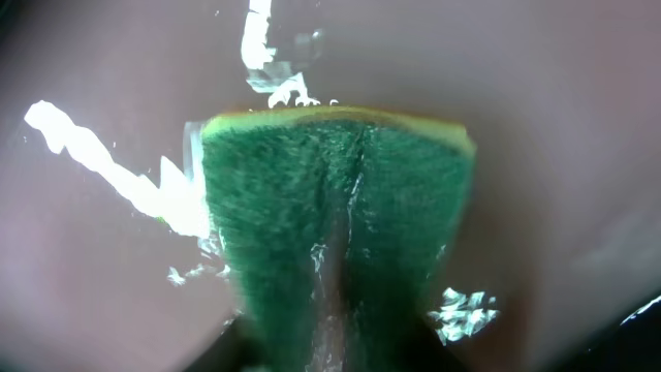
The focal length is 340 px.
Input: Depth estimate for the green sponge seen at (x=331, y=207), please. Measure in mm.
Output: 80 mm
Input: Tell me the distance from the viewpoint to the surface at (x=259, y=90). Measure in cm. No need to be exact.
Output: 9 cm
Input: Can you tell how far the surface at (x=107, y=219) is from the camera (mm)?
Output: 98 mm
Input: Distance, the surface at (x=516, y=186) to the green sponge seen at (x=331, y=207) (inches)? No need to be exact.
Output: 2 in
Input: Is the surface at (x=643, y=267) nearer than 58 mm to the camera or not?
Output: no
